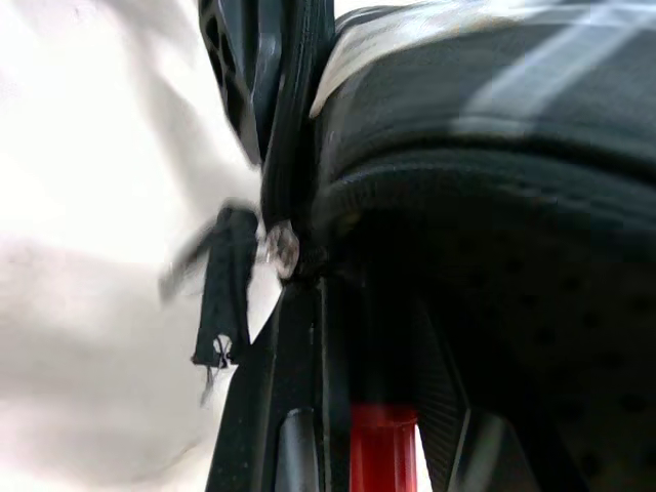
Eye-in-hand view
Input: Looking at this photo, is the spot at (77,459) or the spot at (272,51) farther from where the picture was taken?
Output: the spot at (77,459)
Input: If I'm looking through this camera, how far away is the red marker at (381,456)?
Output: roughly 7.5 cm
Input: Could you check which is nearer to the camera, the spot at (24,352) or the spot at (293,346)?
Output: the spot at (293,346)
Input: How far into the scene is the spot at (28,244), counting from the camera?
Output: roughly 11.4 cm
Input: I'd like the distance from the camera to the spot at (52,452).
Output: roughly 11.0 cm
